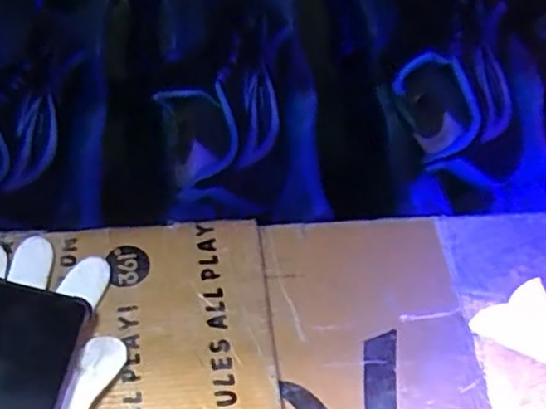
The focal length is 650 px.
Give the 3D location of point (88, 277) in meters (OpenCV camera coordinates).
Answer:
(-0.131, 0.052, 0.445)

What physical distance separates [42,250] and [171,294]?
101mm

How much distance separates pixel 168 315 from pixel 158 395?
58 millimetres

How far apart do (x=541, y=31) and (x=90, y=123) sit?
53.7 centimetres

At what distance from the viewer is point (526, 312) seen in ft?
1.515

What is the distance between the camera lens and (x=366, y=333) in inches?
17.47

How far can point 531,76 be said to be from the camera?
65.6 centimetres

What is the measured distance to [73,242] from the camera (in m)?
0.468

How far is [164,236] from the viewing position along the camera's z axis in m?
0.477

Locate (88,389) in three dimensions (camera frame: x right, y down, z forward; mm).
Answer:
(-120, 120, 403)

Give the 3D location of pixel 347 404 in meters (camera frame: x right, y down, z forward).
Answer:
(0.045, 0.127, 0.414)

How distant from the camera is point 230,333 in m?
0.432

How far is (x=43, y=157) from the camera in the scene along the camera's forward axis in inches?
20.90

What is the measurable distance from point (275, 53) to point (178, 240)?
0.682 feet

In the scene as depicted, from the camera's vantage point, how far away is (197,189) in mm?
521

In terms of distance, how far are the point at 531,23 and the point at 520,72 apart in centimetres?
20.8

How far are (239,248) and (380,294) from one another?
102 millimetres

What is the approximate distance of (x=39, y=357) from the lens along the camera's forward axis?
39.1 cm
